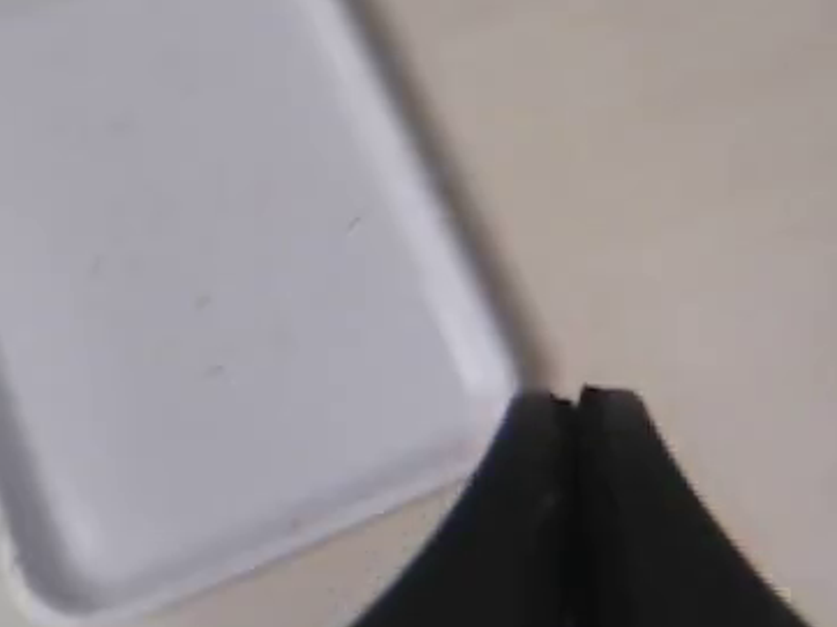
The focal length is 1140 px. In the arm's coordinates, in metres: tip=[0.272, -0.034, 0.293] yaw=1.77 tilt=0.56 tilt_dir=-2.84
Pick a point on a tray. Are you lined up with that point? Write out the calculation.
Tray: pixel (220, 338)
Where the gripper would land: (614, 422)
Offset right in the image ≈ -0.150 m
Offset up in the image ≈ 0.028 m
Image right, in the arm's axes = (cos(yaw), sin(yaw)) = (cos(1.77), sin(1.77)) = (-0.198, 0.980)
Image up, in the arm's axes = (-sin(yaw), cos(yaw)) = (-0.980, -0.198)
Move = offset right * image right + offset up * image up = -0.150 * (-0.198, 0.980) + 0.028 * (-0.980, -0.198) = (0.002, -0.153) m
New position = tip + move = (0.272, -0.034) + (0.002, -0.153) = (0.274, -0.187) m
Distance to move = sqrt(0.002^2 + (-0.153)^2) = 0.153 m
Lined up (within 0.02 m)? 0.153 >= 0.02, so no
